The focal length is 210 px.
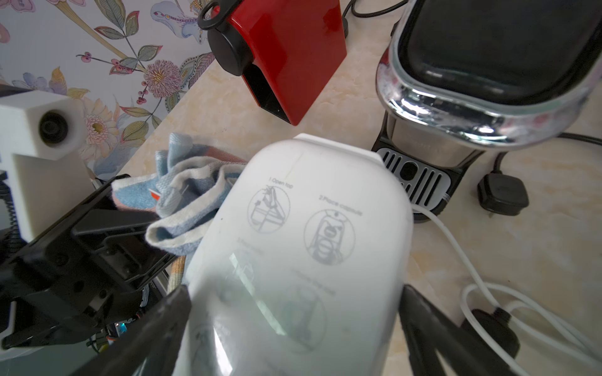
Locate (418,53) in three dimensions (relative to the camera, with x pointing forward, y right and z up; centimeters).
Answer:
(12.2, 7.3, 6.9)

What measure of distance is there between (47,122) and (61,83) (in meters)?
0.46

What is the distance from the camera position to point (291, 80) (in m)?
0.34

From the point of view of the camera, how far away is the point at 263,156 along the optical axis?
0.394ft

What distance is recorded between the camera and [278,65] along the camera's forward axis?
1.003 ft

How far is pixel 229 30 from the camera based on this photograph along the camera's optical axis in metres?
0.25

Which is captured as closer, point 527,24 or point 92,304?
point 527,24

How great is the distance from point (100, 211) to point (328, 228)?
15.0 centimetres

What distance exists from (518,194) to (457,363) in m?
0.28

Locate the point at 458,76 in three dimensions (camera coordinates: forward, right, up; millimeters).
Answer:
(111, 87, 51)

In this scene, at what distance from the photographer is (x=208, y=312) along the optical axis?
90mm

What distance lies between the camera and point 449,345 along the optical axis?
0.223ft

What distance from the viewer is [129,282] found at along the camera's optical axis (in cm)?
14.9

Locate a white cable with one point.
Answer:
[456,248]

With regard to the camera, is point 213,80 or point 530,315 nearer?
point 530,315

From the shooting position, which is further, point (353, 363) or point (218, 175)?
point (218, 175)

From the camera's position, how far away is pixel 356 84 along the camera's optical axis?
39.9 cm

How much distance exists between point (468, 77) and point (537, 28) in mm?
34
